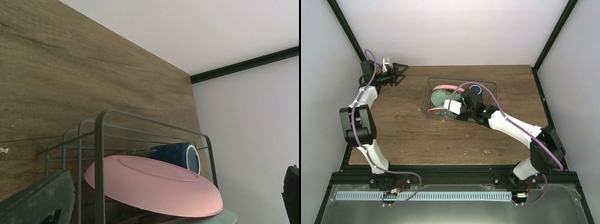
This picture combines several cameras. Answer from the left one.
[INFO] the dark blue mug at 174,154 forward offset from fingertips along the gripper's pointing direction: 0.310 metres.
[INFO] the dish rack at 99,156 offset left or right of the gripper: Left 0.075 metres.
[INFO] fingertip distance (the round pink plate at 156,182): 0.202 metres.
